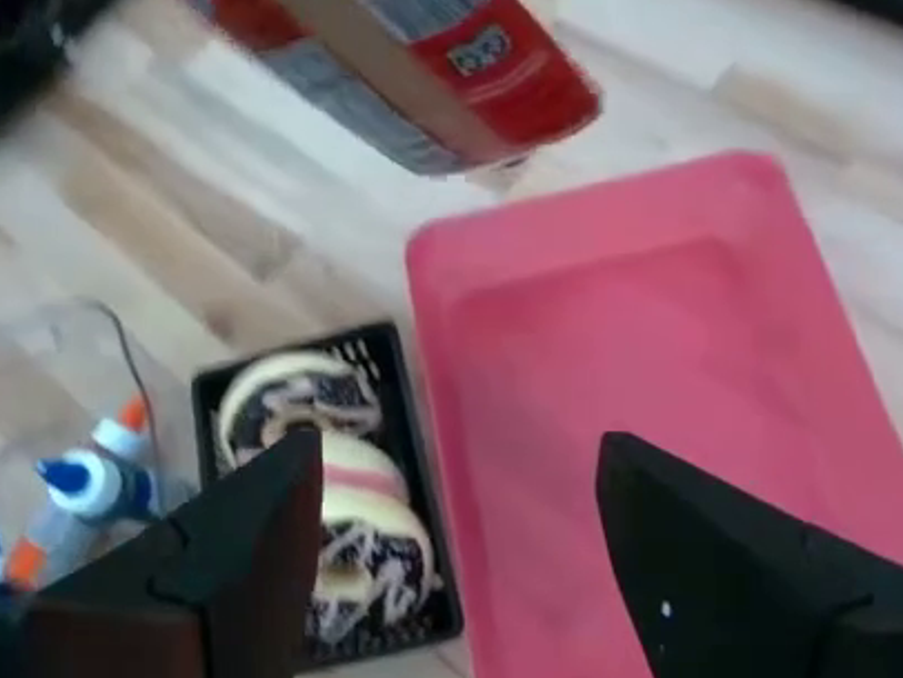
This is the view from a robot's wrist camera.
If the pink tray at column 628, row 310 were pushed sideways toward the image's nearest edge, would it go right or left?
(A) right (B) left
(A)
Splitting the image down the middle and listing items per half, on which half's list, left or right, does the chocolate donut at column 296, row 390 not appear?
(A) right (B) left
(A)
To close up the packing gap between the gripper and the chocolate donut at column 296, row 390, which direction should the chocolate donut at column 296, row 390 be pushed, as seen from the camera, left or right?
(A) right (B) left
(A)
